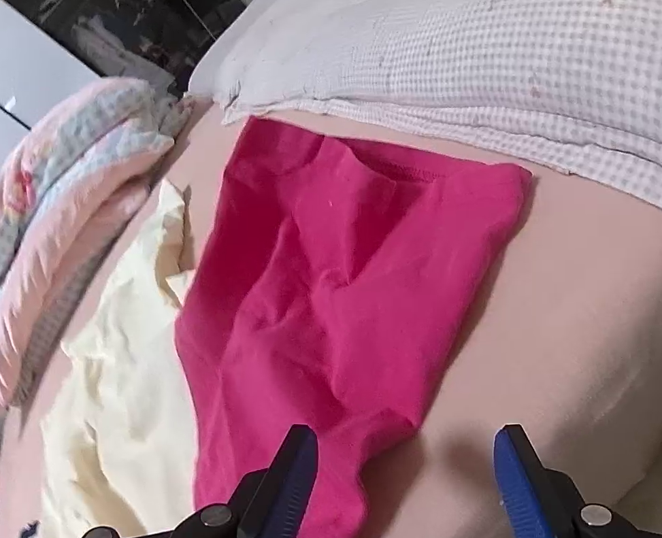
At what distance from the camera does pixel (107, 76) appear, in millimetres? about 1754 mm
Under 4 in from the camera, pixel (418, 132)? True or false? false
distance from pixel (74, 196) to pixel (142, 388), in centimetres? about 57.8 cm
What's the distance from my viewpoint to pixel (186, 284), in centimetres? about 34.3 cm
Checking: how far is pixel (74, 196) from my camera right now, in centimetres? about 70.5 cm
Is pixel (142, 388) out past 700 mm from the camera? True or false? false
